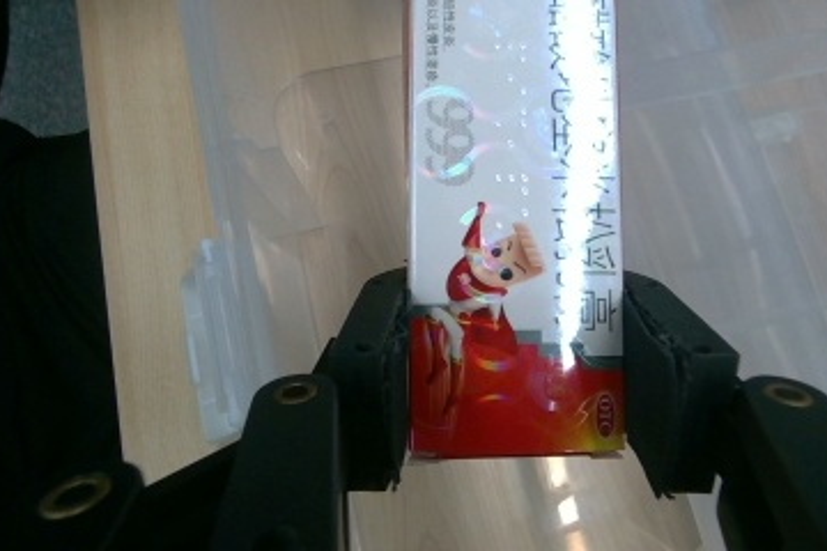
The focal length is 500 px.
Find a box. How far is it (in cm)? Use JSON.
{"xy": [515, 267], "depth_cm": 9.4}
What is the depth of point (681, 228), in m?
0.284
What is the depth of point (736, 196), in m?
0.291
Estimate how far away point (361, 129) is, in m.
0.276
